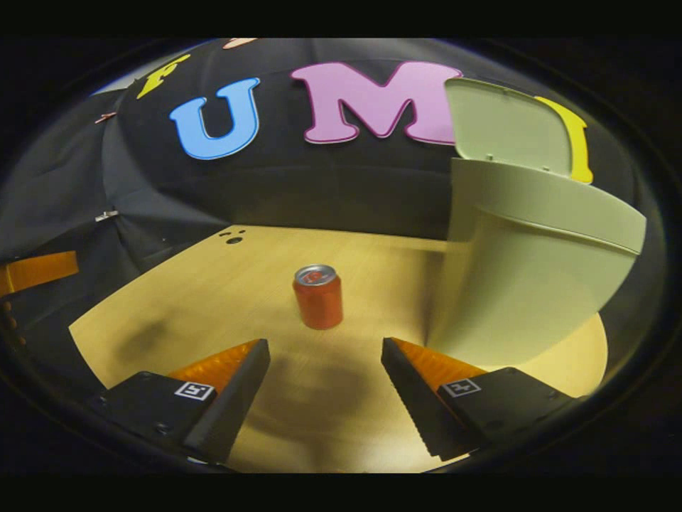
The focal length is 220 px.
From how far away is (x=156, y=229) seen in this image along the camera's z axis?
1.998 ft

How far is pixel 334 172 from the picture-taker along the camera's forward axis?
491mm

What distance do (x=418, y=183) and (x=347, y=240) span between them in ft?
0.874

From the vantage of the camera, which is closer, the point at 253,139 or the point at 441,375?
the point at 441,375

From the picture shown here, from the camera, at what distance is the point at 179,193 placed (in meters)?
0.546

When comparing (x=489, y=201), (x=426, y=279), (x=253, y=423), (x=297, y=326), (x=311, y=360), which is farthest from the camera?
(x=426, y=279)

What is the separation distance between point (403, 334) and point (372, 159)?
0.408 m

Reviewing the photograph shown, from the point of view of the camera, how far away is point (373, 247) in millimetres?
561

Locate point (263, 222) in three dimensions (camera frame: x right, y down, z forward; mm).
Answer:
(-255, -132, 683)

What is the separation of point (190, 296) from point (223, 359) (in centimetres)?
37.7

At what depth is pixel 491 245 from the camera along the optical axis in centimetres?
13.0

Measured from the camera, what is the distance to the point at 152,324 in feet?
0.928

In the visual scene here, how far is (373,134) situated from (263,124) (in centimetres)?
26.8

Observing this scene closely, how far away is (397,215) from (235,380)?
0.552 meters

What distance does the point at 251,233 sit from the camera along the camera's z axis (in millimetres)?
652

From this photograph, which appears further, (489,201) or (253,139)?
(253,139)

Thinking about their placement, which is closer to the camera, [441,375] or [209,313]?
[441,375]

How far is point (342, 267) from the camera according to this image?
477 mm

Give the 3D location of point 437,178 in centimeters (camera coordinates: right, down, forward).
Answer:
(22.5, -20.5, 42.6)

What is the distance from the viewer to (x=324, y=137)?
1.376ft

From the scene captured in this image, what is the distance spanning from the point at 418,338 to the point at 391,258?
262mm

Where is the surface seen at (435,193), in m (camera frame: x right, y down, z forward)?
(0.230, -0.176, 0.461)

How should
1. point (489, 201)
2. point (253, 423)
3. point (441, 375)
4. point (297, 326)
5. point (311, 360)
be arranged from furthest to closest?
point (297, 326) > point (311, 360) > point (253, 423) > point (489, 201) > point (441, 375)
